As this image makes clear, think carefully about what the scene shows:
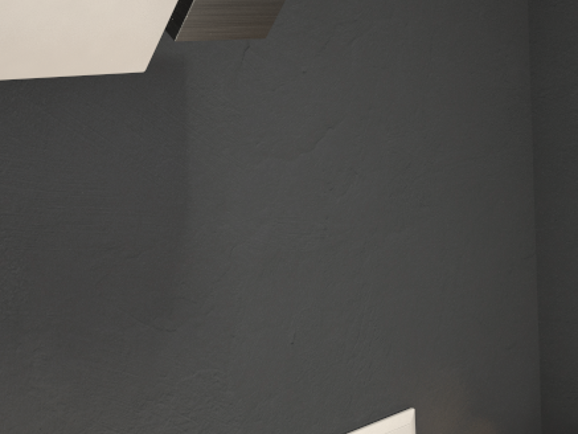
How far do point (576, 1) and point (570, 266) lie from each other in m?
0.26

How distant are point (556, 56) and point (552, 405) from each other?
0.36 meters

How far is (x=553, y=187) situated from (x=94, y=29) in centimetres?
62

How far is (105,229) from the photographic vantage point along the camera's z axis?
82 centimetres

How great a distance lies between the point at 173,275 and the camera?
869 mm

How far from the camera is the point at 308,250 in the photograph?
0.97 meters

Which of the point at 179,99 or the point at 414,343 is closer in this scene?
the point at 179,99

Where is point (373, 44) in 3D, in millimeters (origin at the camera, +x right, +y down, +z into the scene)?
(73, -149, 1004)

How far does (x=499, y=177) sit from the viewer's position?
1148mm

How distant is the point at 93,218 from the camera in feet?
2.67

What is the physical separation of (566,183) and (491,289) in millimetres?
131

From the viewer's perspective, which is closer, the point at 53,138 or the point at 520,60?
the point at 53,138

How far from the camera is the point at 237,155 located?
2.96 ft

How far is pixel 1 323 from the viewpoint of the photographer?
77 centimetres

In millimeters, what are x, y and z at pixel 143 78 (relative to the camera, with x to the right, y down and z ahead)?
(-103, -98, 835)

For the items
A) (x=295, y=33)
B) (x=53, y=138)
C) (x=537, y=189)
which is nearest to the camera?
(x=53, y=138)

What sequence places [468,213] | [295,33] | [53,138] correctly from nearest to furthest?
[53,138] < [295,33] < [468,213]

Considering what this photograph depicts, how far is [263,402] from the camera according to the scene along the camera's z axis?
37.1 inches

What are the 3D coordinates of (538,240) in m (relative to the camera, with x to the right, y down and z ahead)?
(0.26, 0.02, 1.20)

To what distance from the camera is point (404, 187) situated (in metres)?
1.05

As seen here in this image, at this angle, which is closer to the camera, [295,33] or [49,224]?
[49,224]

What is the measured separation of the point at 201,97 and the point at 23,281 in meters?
0.19

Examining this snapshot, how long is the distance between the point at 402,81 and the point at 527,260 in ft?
0.87
